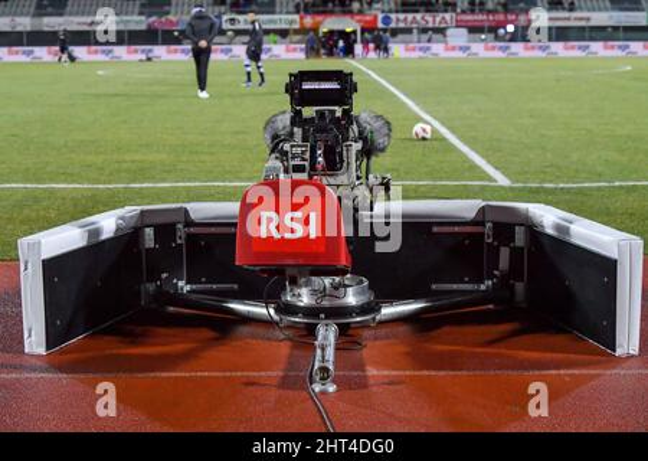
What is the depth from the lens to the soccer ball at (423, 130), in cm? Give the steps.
Edges: (411, 131), (432, 131)
True size parallel to the image plane ≈ 27.2 cm
Apparent size = 432 - 411 = 21 px
Focal length ≈ 1080 px
Distance from the camera = focal length * true size / apparent size = 1080 * 27.2 / 21 = 1398.9 cm
